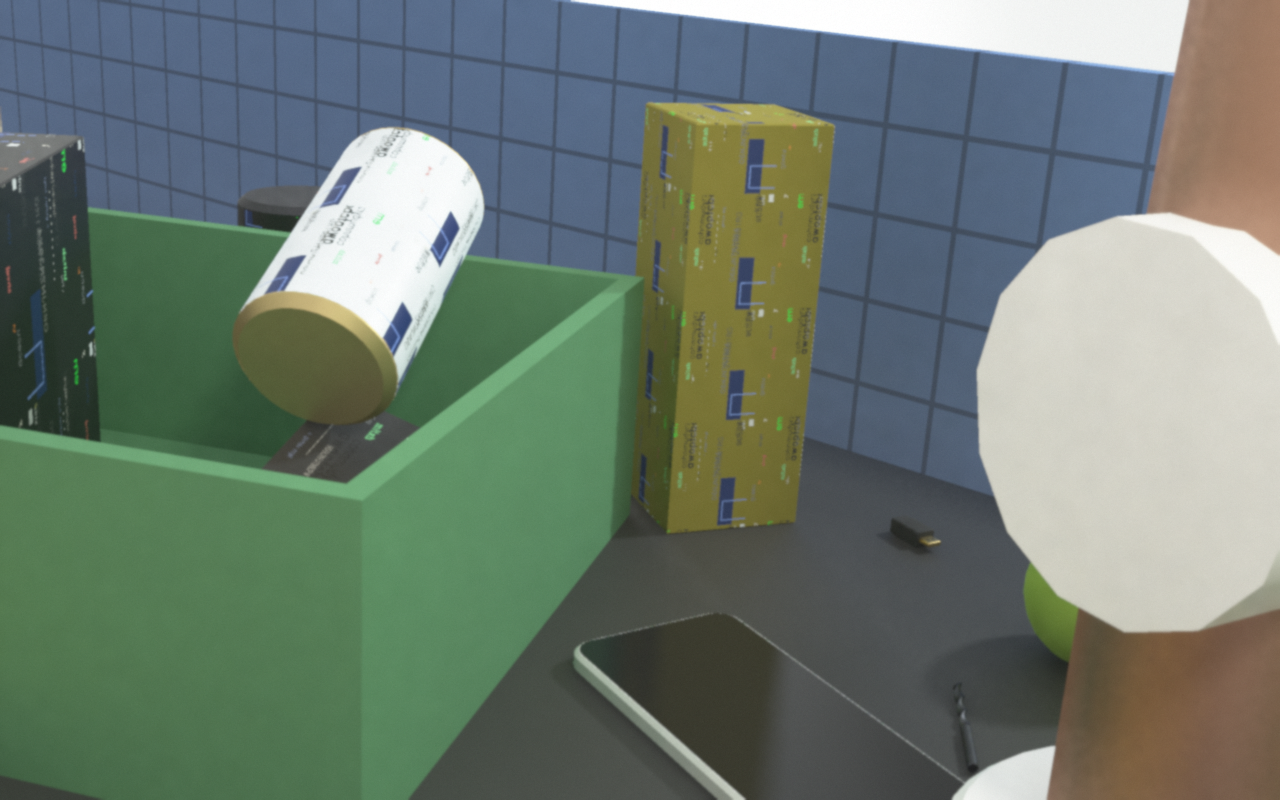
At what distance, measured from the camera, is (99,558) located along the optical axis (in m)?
0.460

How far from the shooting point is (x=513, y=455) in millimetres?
554

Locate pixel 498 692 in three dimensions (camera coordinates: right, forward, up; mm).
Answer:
(-53, 569, -111)

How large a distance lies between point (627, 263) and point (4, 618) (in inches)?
27.46

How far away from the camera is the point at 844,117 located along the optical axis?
97.8 centimetres

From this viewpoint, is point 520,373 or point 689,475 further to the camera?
point 689,475

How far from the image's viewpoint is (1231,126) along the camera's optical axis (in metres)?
0.345

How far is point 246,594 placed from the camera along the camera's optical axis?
44.9 cm

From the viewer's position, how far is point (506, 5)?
1.152 meters

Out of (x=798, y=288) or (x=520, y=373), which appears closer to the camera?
(x=520, y=373)

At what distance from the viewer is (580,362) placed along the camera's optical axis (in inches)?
24.46

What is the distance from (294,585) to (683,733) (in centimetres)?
16.1

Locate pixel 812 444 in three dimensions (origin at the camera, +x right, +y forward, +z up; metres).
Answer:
(0.098, 0.855, -0.025)

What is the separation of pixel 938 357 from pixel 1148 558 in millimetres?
618

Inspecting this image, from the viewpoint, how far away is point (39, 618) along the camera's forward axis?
0.473 m

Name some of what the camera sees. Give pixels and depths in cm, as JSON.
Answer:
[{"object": "can", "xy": [360, 278], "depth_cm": 56.4}]

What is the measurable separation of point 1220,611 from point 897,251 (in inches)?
25.49

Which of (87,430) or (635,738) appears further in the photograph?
(87,430)
